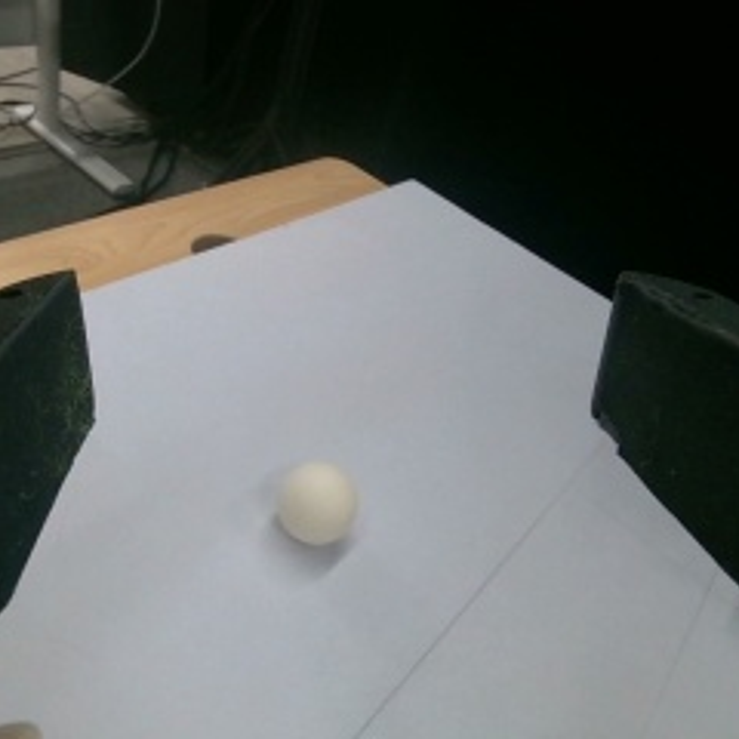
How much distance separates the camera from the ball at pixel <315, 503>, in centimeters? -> 31.8 cm
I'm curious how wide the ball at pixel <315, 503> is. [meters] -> 0.039 m
